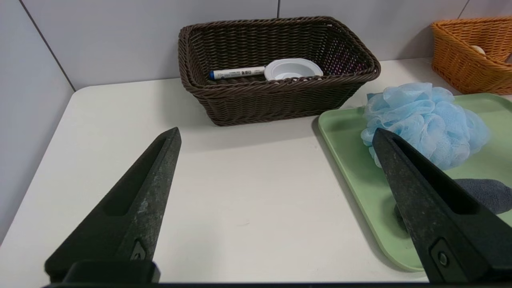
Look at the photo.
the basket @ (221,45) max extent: 0.29m.
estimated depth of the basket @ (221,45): 0.48m.
